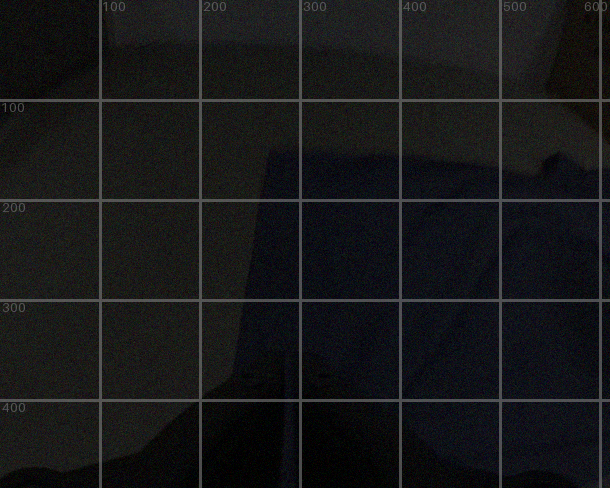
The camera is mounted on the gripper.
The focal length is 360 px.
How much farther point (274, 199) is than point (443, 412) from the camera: 16.5 cm.
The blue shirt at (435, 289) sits 31.9 cm from the camera.
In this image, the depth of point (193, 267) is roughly 32.2 cm.
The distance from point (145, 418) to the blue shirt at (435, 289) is 26.6 cm.
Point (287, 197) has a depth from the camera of 40.2 cm.
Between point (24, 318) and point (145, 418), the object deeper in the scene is point (24, 318).
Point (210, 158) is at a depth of 45.9 cm.
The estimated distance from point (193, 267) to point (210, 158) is 19.6 cm.
